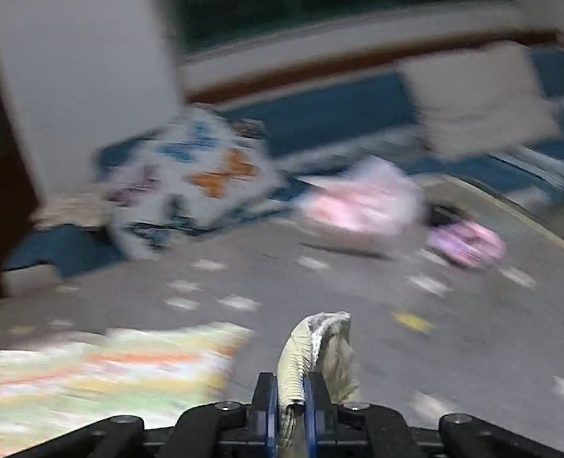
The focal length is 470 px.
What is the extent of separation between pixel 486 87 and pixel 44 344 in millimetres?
1869

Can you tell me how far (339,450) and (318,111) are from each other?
1.921m

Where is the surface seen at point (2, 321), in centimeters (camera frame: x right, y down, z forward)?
(-41.8, 12.9, 60.3)

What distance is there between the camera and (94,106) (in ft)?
6.454

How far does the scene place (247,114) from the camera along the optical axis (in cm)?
192.0

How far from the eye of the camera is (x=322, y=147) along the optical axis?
1.960 m

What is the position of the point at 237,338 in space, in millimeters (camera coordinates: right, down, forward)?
(-41, 100, 422)

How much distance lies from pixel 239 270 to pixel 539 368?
0.359 metres

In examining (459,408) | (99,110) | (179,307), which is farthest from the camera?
(99,110)

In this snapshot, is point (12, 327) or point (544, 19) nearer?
point (12, 327)

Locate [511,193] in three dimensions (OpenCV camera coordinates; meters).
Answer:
(0.741, -0.127, 1.401)

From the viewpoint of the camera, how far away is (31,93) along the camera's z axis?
1903 mm

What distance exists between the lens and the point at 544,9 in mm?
2199

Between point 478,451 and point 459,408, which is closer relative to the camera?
point 478,451

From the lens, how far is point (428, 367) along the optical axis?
0.324 m

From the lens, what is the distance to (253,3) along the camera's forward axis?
250.7 cm

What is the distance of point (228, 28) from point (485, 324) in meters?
2.555

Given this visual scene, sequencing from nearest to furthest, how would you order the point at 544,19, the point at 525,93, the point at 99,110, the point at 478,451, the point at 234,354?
the point at 478,451
the point at 234,354
the point at 525,93
the point at 99,110
the point at 544,19

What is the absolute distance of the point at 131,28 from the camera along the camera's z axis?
6.155ft

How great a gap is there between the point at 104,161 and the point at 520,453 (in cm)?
206.5

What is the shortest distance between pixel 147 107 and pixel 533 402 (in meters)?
2.016

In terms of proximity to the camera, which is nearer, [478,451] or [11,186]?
[478,451]

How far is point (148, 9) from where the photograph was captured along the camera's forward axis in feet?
6.092
